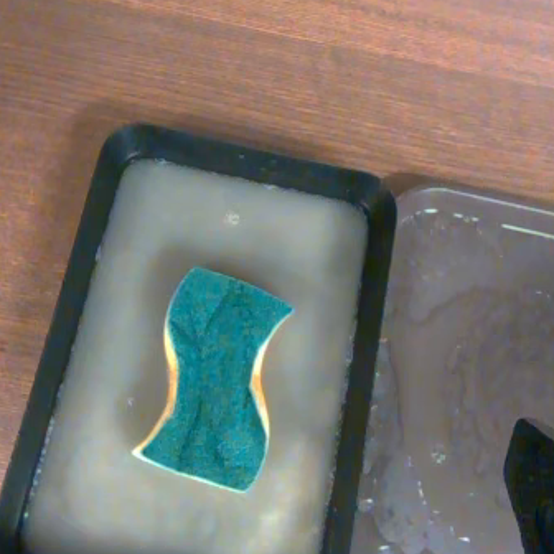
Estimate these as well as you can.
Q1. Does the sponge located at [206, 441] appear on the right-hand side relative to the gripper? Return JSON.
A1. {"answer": false}

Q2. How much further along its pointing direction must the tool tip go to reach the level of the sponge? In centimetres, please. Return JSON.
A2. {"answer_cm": 14.8}

